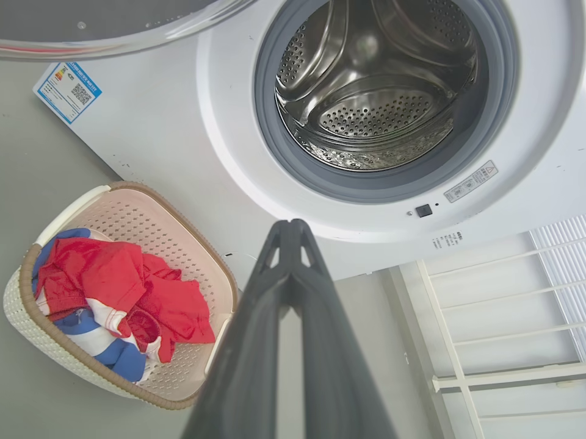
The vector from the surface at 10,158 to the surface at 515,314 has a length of 220.2cm.
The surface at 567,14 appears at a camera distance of 29.7cm.
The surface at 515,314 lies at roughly 167.0cm from the camera.
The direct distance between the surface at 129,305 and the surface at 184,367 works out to 14.7cm.
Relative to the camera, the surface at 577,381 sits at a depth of 146.5cm.
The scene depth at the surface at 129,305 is 39.1cm.
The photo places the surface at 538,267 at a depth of 162.9cm.
